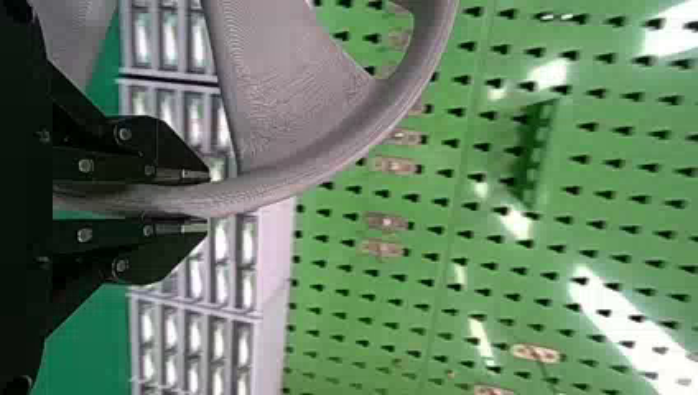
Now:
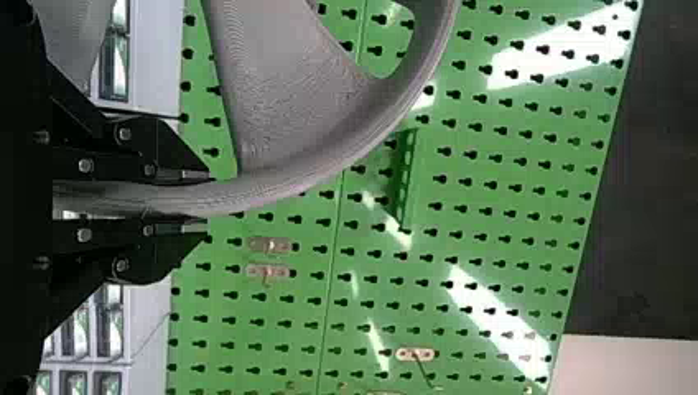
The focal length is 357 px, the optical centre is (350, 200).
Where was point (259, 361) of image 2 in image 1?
[368, 335]
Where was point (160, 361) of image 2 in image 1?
[281, 321]
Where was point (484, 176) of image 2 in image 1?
[642, 157]
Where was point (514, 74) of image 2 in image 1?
[696, 27]
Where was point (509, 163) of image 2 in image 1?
[679, 141]
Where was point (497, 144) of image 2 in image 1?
[664, 116]
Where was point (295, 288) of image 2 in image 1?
[408, 268]
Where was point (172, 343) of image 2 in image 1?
[291, 306]
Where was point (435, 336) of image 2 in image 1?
[562, 337]
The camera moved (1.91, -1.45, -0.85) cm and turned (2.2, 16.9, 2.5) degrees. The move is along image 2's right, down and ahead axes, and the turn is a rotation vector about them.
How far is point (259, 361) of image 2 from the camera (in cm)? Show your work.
Same point in image 1: (368, 335)
Lens distortion: small
Corrected for the turn = (368, 335) rotated by (-2.2, -16.9, -2.5) degrees = (267, 356)
Parallax in x = 267 − 259 = 8 px, too small to triangulate
Depth ≈ 66.0 cm
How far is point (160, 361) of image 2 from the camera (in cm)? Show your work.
Same point in image 1: (281, 321)
Lens distortion: small
Corrected for the turn = (281, 321) rotated by (-2.2, -16.9, -2.5) degrees = (166, 357)
Parallax in x = 166 − 160 = 6 px, too small to triangulate
Depth ≈ 60.6 cm
